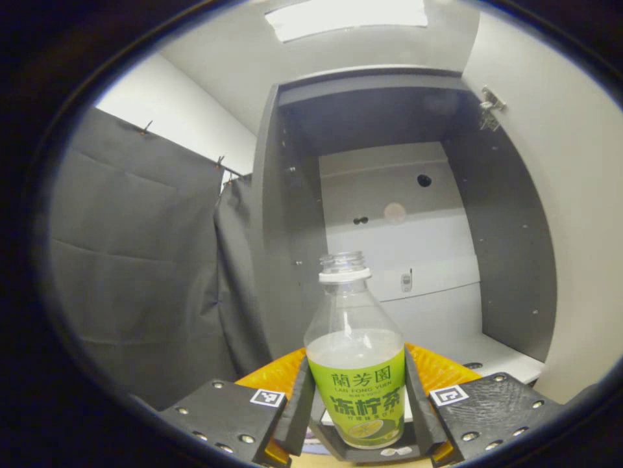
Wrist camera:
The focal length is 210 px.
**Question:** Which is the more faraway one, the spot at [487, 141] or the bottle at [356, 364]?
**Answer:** The spot at [487, 141]

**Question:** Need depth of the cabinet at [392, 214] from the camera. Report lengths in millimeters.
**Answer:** Roughly 508 millimeters

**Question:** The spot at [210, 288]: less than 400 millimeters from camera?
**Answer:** Nope

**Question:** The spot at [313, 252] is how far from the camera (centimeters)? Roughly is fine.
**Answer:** Roughly 40 centimeters

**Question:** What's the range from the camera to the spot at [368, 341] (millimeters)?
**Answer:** Roughly 95 millimeters

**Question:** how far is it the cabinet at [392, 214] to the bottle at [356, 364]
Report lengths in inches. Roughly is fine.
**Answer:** Roughly 19 inches

